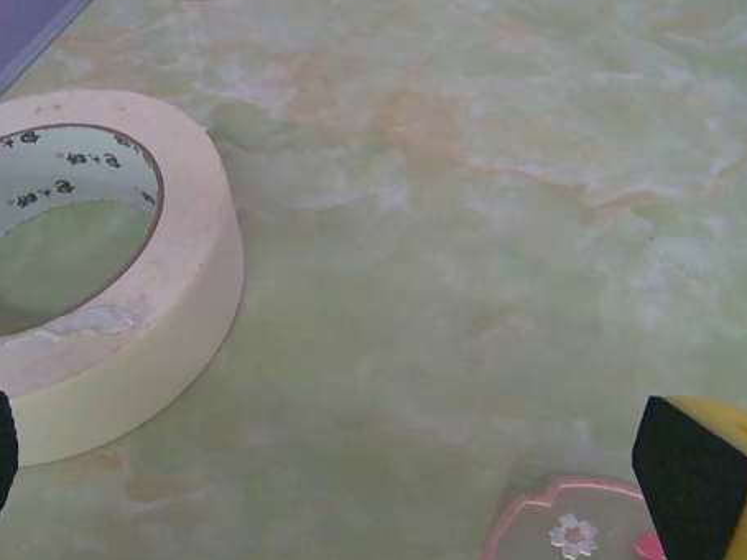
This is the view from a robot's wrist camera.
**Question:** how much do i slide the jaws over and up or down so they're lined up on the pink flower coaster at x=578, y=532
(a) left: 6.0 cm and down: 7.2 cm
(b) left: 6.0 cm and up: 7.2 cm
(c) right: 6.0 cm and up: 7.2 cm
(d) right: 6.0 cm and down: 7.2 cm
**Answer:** d

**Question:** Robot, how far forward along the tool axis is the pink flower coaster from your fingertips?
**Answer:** 2.4 cm

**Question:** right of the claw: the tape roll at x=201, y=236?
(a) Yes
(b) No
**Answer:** b

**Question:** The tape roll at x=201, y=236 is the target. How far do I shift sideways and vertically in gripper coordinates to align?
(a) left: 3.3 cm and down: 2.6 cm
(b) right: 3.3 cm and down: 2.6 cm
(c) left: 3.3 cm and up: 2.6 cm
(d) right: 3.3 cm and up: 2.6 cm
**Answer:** a

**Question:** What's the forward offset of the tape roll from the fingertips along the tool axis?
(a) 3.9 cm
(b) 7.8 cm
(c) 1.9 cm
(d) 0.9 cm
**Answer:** b

